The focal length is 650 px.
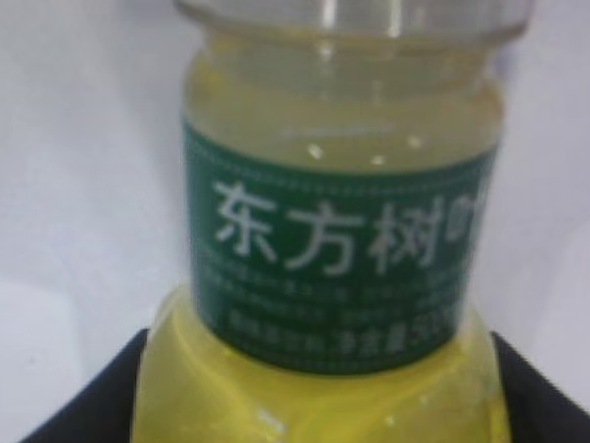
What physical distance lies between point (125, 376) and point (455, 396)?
0.06 meters

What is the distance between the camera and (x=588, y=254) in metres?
0.14

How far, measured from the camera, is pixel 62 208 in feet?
0.43

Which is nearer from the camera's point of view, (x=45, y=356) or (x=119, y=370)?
(x=119, y=370)

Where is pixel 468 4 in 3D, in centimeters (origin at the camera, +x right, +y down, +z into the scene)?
(3.1, -3.8, 11.4)

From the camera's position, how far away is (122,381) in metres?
0.10

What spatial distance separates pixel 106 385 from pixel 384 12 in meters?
0.08

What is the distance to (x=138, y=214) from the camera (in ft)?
0.43

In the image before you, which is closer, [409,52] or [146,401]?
[146,401]

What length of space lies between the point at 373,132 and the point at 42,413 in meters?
0.10

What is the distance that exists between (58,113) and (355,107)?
55mm

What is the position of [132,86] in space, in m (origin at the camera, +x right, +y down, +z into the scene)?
(-0.029, -0.025, 0.119)

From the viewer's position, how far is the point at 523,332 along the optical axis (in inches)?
5.93

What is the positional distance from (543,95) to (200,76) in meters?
0.06

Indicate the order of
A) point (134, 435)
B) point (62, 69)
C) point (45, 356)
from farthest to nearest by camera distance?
1. point (45, 356)
2. point (62, 69)
3. point (134, 435)

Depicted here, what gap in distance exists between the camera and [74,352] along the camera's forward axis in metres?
0.15

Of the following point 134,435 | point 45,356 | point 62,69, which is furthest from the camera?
point 45,356

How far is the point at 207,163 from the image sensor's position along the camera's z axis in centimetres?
12.3

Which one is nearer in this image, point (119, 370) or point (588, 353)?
point (119, 370)

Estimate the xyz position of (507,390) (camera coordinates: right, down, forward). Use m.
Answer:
(0.031, 0.025, 0.096)

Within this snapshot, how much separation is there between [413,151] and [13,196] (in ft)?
0.26

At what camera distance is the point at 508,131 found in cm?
12.5

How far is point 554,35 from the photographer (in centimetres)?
11.5
